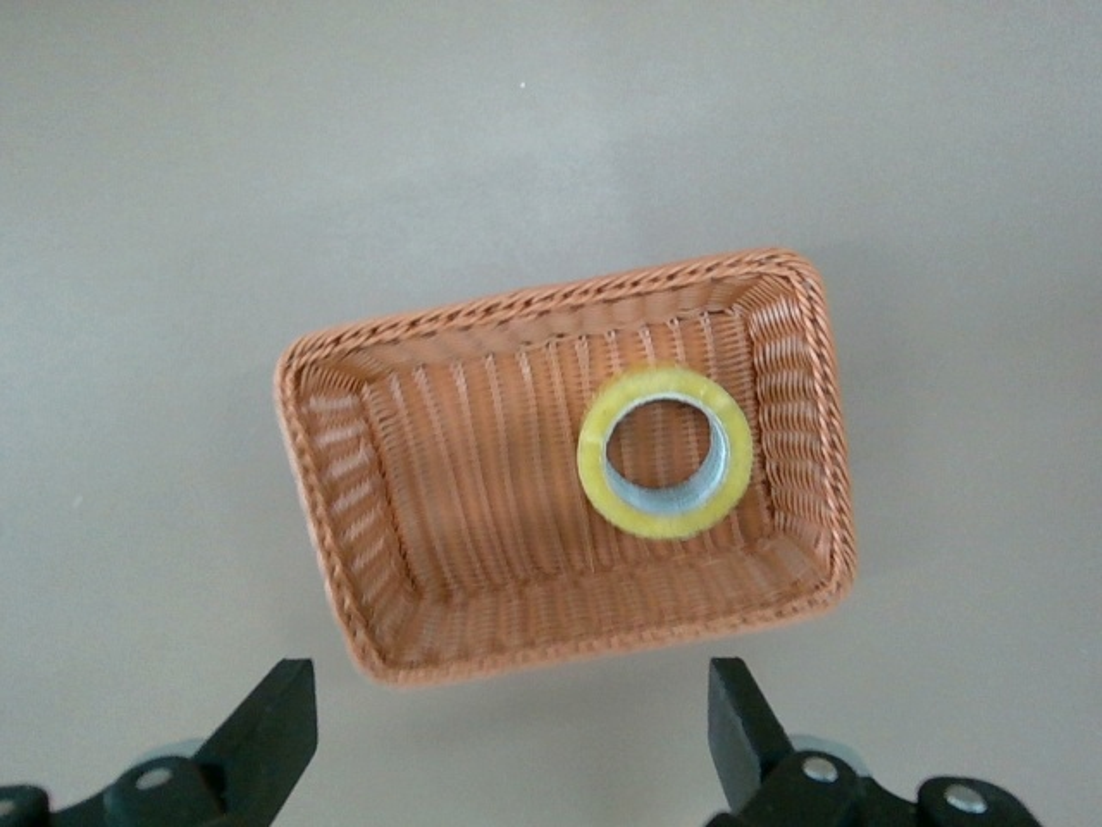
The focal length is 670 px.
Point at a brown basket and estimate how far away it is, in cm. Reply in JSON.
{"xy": [469, 555], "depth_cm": 49.2}
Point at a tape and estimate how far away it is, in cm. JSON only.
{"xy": [675, 512], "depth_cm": 44.0}
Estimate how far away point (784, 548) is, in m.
0.475
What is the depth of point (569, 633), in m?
0.453
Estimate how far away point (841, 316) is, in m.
0.463
